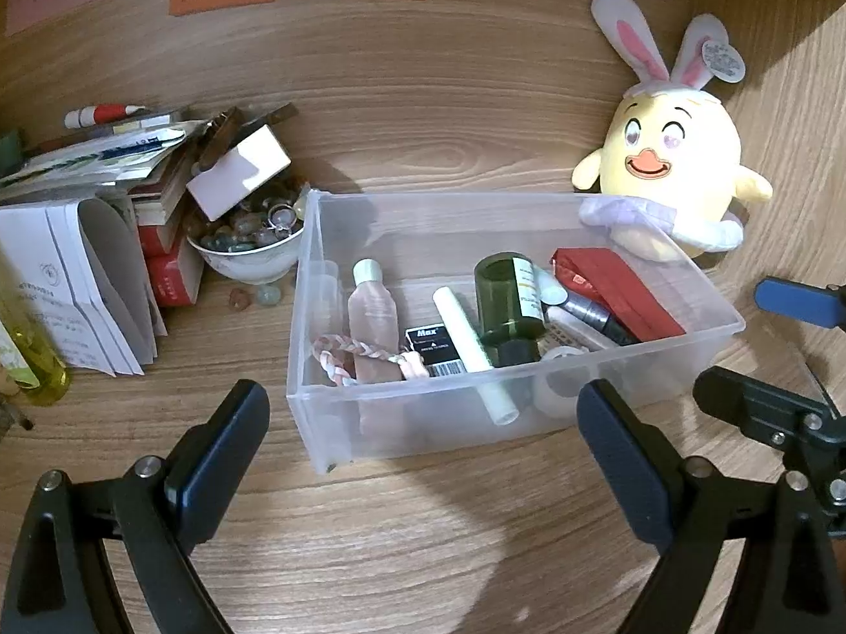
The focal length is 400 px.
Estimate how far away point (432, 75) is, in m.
0.32
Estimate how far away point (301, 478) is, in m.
0.18
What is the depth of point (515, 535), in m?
0.16
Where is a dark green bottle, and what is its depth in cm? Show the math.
Location: (505, 302)
Endpoints: (477, 312), (542, 305)
Size in pixels = sqrt((542 - 477)**2 + (312 - 305)**2) = 65 px
Actual size ~ 4.1 cm
Depth = focal length * actual size / size in pixels = 400 * 4.1 / 65 = 25.2 cm
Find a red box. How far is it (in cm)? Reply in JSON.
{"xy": [615, 286], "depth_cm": 27.3}
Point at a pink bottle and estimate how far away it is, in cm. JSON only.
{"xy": [371, 306], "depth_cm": 26.4}
